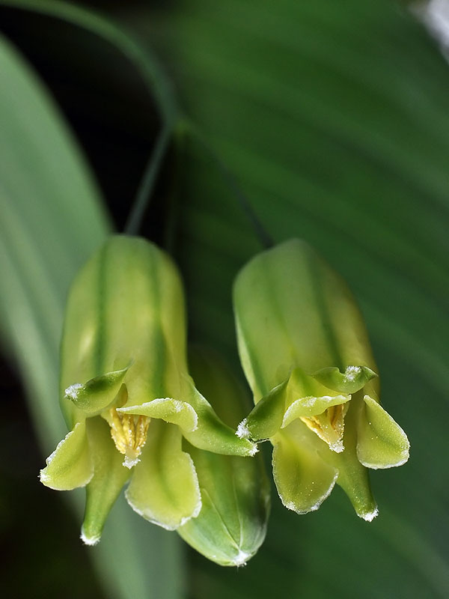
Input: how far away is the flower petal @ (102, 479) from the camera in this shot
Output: About 7.6 cm from the camera.
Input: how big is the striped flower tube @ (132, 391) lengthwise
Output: That's around 1.9 cm.
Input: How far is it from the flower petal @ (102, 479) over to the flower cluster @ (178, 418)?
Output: 0.7 cm or so.
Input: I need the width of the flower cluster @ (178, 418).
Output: Maybe 2.3 cm.
